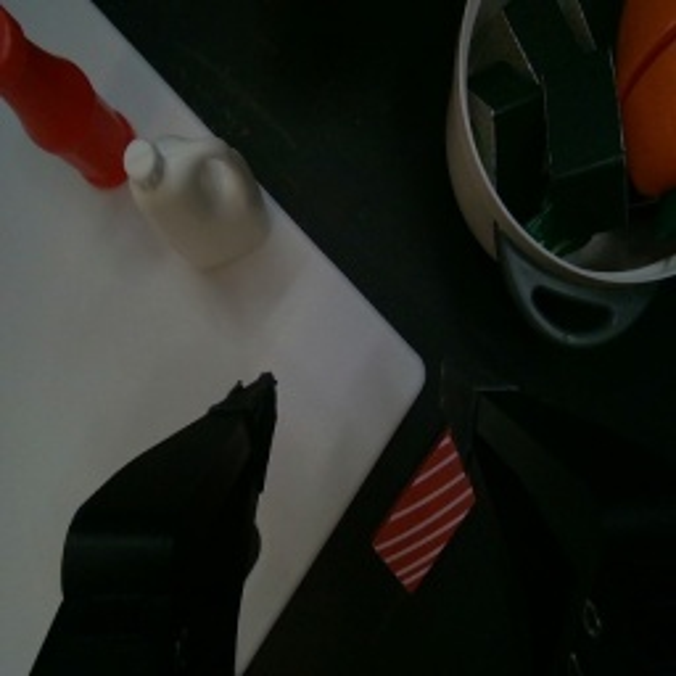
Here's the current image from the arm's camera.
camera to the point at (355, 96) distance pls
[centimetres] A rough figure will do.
21 cm

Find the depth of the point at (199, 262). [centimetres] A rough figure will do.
19 cm

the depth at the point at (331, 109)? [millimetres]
207 mm

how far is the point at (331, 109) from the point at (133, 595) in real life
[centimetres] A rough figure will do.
18 cm

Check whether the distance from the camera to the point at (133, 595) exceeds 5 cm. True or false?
true

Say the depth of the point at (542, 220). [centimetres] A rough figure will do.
17 cm

